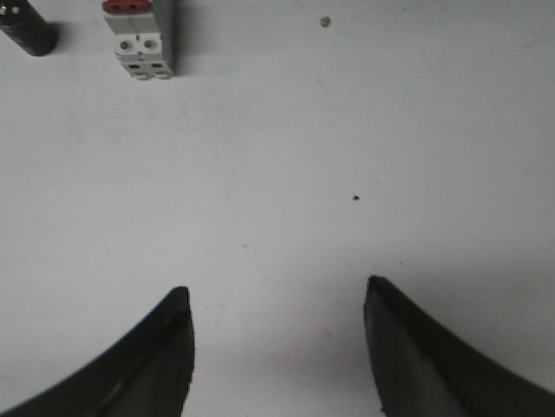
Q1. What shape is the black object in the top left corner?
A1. It looks like a cylinder.

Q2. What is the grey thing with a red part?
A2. It looks like a small electrical wire connector or terminal block.

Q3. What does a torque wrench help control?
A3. How tightly a bolt is turned.

Q4. Estimate the distance between the camera and the spot near (140, 36). [millimetres]
A4. 324

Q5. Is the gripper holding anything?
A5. No, nothing.

